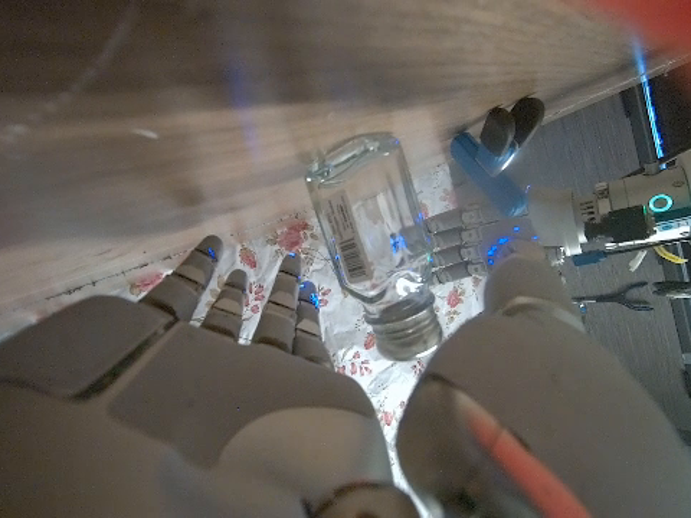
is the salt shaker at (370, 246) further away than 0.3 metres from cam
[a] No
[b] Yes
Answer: [a] No
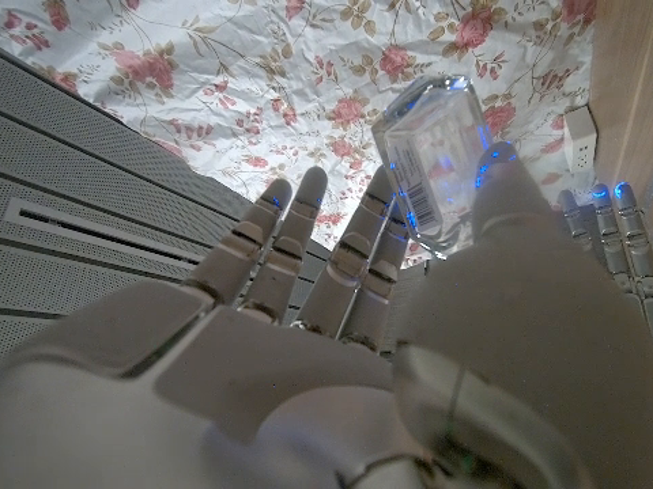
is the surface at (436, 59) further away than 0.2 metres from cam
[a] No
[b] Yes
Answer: [b] Yes
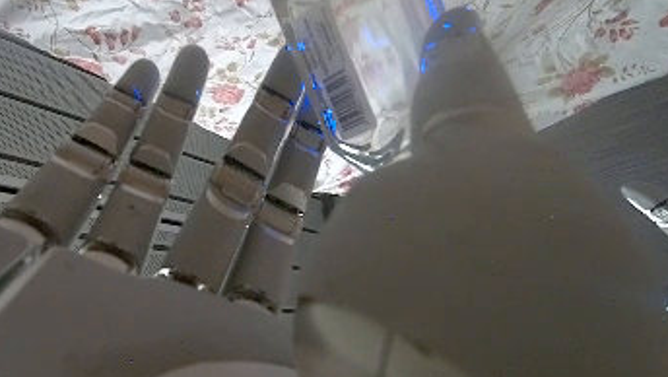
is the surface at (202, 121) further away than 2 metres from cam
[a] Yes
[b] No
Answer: [b] No
